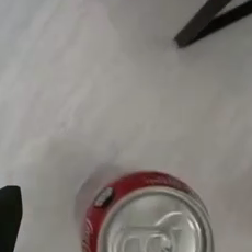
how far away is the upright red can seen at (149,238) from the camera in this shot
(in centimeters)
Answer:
15.7 centimeters
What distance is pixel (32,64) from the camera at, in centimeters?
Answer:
27.4 centimeters
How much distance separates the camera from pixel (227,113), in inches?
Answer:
11.9 inches
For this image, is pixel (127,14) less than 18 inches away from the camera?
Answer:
yep
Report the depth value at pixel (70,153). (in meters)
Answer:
0.275 meters
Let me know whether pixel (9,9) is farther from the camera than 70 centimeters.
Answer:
nope
